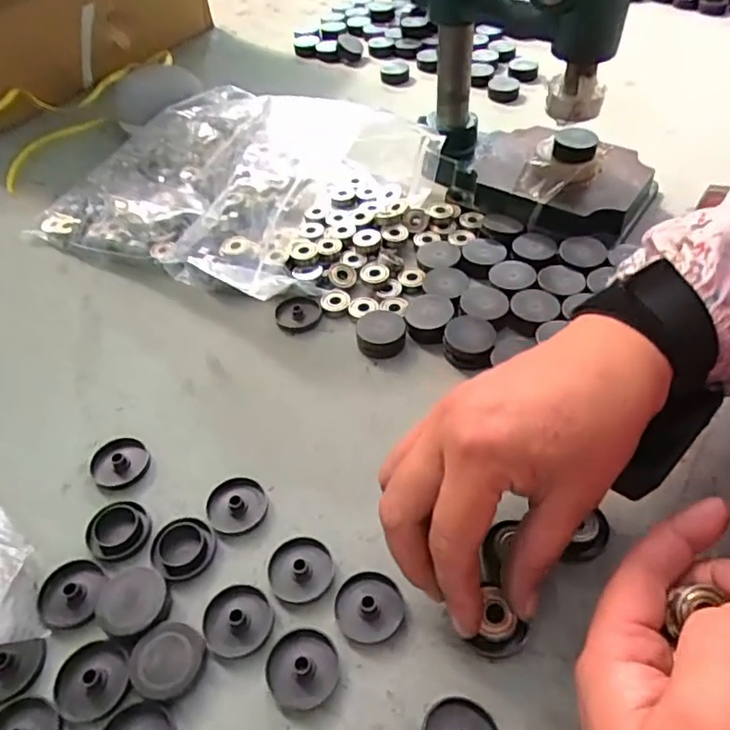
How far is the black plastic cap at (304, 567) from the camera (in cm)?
29.9
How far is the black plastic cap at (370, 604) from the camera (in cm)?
28.5
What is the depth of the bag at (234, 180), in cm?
48.3
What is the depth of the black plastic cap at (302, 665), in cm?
26.8
